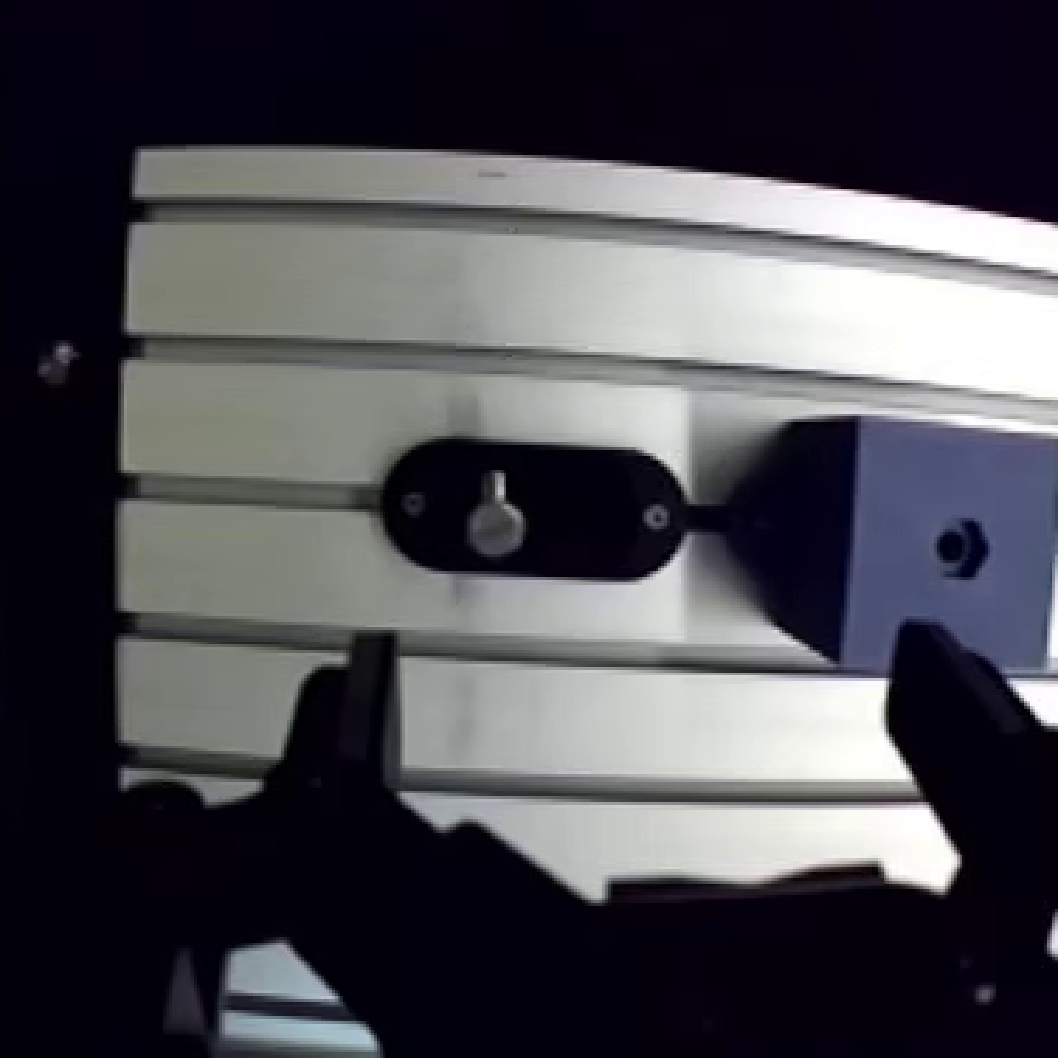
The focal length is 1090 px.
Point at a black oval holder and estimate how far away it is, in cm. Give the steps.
Pixel: (597, 516)
Edge pixels: (375, 499), (692, 520)
Size in pixels = √((692 − 375)² + (520 − 499)²) = 318 px
True size ≈ 10.8 cm
Distance from the camera = focal length × true size ÷ size in pixels = 1090 × 10.8 ÷ 318 = 37.0 cm
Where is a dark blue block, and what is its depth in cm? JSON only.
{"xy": [910, 536], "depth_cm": 30.3}
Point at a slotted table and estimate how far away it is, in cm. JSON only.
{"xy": [291, 423], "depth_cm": 37.1}
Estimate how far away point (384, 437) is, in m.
0.37
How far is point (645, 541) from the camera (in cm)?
36.2
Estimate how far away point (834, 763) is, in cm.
38.0
